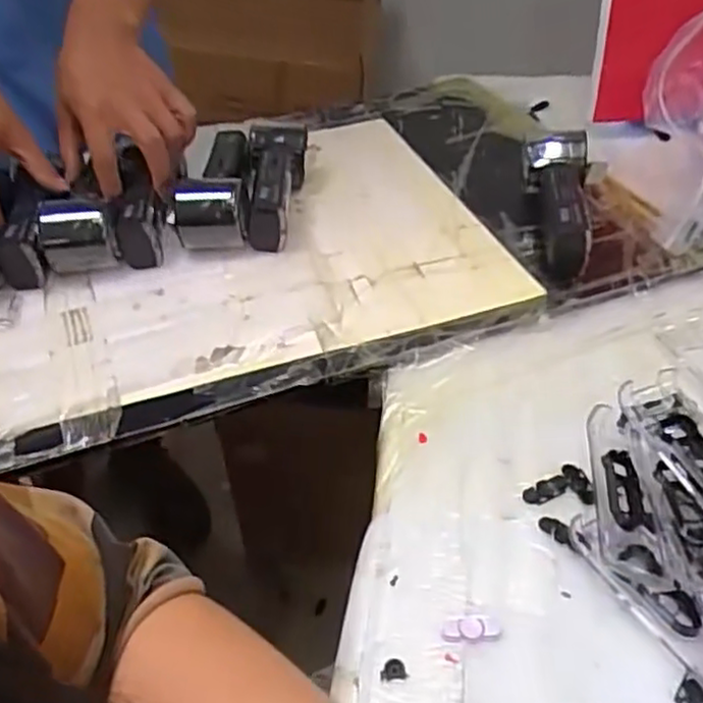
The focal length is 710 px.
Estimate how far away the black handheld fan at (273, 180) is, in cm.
61.7
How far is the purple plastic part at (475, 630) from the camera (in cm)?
36.0
